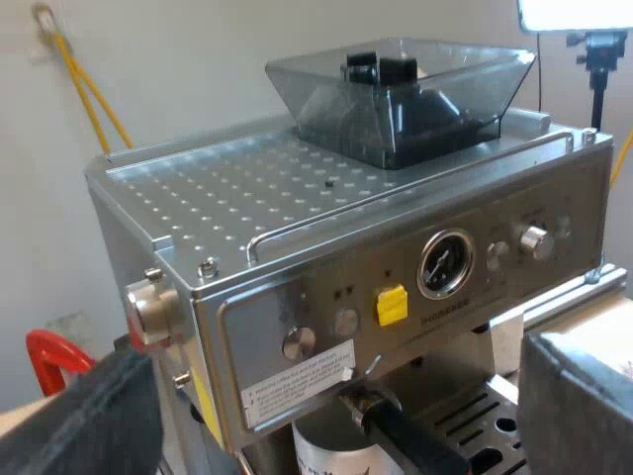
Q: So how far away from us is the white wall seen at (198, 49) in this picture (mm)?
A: Around 1002 mm.
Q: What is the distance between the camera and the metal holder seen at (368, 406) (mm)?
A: About 378 mm.
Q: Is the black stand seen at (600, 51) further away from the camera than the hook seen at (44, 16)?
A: Yes.
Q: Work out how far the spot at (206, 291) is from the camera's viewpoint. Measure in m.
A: The spot at (206, 291) sits about 0.281 m away.
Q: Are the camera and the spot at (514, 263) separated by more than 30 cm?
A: Yes.
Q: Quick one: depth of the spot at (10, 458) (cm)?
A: That's 7.8 cm.
